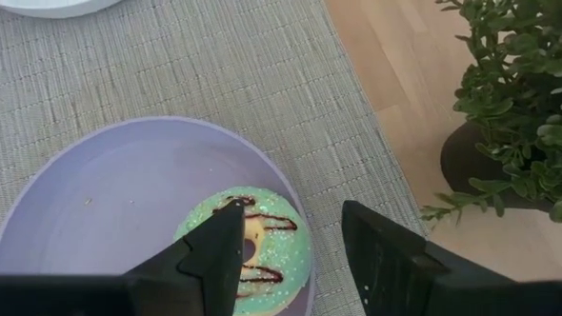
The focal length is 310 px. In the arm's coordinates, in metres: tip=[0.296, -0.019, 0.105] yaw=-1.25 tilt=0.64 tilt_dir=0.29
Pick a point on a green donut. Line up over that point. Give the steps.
Green donut: pixel (259, 253)
Where the gripper would land: (280, 240)
Gap right in the image ~ -0.012 m
Gap up in the image ~ -0.008 m
Image right, in the arm's axes = (cos(yaw), sin(yaw)) = (cos(-1.25), sin(-1.25)) = (0.315, -0.949)
Image up, in the arm's axes = (-sin(yaw), cos(yaw)) = (0.949, 0.315)
Move = gap right * image right + gap up * image up = -0.012 * (0.315, -0.949) + (-0.008) * (0.949, 0.315) = (-0.011, 0.009) m
Target = tip + move = (0.296, -0.019) + (-0.011, 0.009) = (0.285, -0.010) m
Length of the move = sqrt((-0.011)**2 + 0.009**2) = 0.014 m
Lined up already (within 0.02 m)? 0.014 < 0.02, so yes
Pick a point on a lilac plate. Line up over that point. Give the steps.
Lilac plate: pixel (102, 200)
Where the gripper would land: (280, 240)
Gap right in the image ~ -0.123 m
Gap up in the image ~ 0.029 m
Image right, in the arm's axes = (cos(yaw), sin(yaw)) = (cos(-1.25), sin(-1.25)) = (0.315, -0.949)
Image up, in the arm's axes = (-sin(yaw), cos(yaw)) = (0.949, 0.315)
Move = gap right * image right + gap up * image up = -0.123 * (0.315, -0.949) + 0.029 * (0.949, 0.315) = (-0.011, 0.126) m
Target = tip + move = (0.296, -0.019) + (-0.011, 0.126) = (0.285, 0.107) m
Length of the move = sqrt((-0.011)**2 + 0.126**2) = 0.126 m
Lined up already (within 0.02 m)? 0.126 >= 0.02, so no
